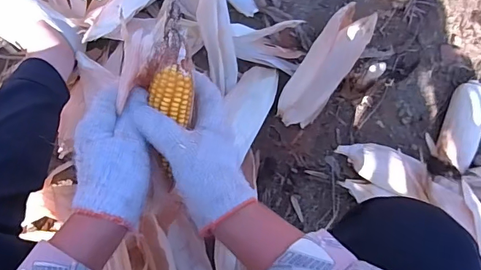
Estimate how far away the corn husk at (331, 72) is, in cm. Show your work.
Endpoints: (356, 5), (281, 119)
Real span ≈ 23.4 cm
Span in pixels = √((356 - 281)² + (119 - 5)²) = 136 px
Focal length ≈ 420 px
Depth = focal length · real span / span in pixels = 420 · 23.4 / 136 = 72.3 cm
